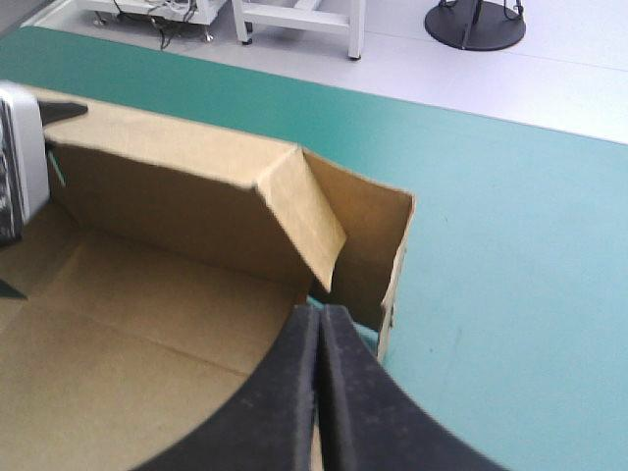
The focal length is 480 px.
The box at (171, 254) lies roughly 43 centimeters from the fingertips.
